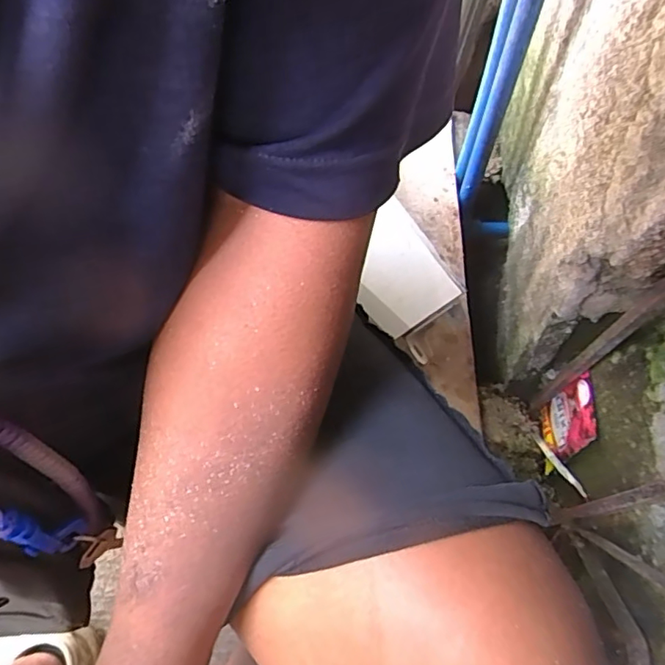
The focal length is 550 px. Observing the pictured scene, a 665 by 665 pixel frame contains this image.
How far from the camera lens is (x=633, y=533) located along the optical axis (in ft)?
1.23

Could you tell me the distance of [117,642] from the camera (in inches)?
10.04

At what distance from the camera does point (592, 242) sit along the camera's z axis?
376 mm

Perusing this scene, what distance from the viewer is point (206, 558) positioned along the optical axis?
9.83 inches

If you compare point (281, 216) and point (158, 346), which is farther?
point (158, 346)

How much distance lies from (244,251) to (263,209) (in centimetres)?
2.1

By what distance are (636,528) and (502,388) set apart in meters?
0.21

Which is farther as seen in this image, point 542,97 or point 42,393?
point 542,97

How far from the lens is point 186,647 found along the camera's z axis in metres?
0.26

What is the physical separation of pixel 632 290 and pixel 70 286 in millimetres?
359

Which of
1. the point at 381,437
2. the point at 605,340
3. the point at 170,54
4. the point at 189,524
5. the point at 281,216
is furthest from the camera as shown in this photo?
the point at 605,340

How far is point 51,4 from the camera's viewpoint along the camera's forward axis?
5.34 inches

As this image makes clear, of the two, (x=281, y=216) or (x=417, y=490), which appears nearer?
(x=281, y=216)

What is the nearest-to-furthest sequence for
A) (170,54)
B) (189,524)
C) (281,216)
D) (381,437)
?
1. (170,54)
2. (281,216)
3. (189,524)
4. (381,437)

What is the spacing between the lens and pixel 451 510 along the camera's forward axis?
9.83 inches

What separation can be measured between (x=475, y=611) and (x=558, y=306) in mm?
266

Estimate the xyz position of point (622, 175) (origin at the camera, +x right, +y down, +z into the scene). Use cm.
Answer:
(17.7, -9.6, 33.4)

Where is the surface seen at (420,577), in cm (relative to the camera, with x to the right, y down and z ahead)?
(3.8, 10.5, 23.6)

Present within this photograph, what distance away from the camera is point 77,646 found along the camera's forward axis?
585 millimetres

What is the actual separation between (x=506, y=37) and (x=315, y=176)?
1.170ft

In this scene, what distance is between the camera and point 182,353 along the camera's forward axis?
9.58 inches

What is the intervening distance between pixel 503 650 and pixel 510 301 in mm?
391

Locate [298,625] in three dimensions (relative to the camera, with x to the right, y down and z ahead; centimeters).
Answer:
(-1.6, 14.1, 26.3)
